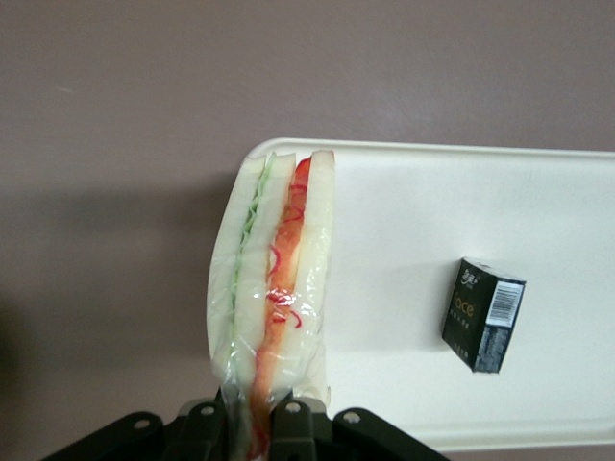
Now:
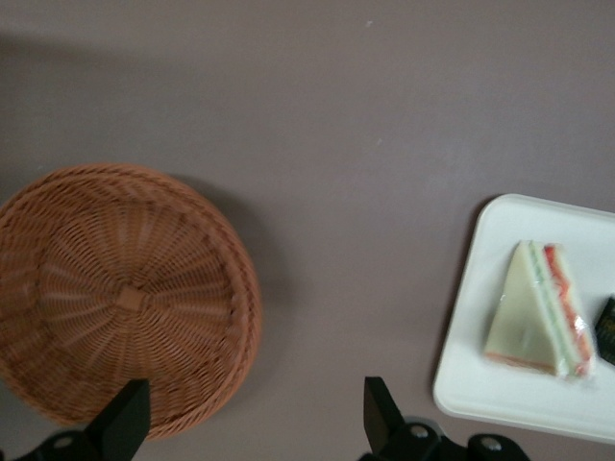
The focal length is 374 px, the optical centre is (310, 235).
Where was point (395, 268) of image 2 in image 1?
[146, 275]
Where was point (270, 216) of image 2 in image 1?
out of view
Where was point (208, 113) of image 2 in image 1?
out of view
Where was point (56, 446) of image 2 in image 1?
on the gripper
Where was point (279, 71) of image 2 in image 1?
out of view
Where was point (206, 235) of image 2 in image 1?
out of view
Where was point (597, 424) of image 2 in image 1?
[472, 428]
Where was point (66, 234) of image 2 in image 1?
out of view
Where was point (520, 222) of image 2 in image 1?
hidden
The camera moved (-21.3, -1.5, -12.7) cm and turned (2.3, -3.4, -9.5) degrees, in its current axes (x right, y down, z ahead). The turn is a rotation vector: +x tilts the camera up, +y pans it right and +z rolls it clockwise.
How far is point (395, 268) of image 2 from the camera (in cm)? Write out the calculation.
Match in image 1: (146, 275)
Lens distortion: small
With the camera's turn undone = (146, 275) rotated by (-2.3, 3.4, 9.5) degrees = (166, 264)
Disparity in x = 166 - 395 = -229 px
Pixels from centre = 166 - 310 = -144 px
Depth = (focal length * move right - pixels from centre * move ahead) / disparity = (374 * (-21.3) - (-144) * (-12.7)) / (-229) = (-7966.2 - 1828.8) / (-229) = -9795 / (-229) = 42.8 cm
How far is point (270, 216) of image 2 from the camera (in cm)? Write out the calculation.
Match in image 1: out of view, so can't triangulate
Depth by eye ≈ 41.4 cm
